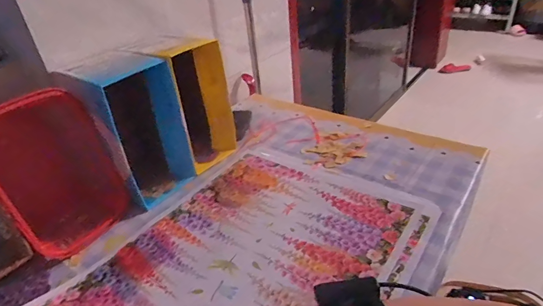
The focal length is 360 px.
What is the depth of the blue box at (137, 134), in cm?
60.6
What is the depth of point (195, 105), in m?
0.617
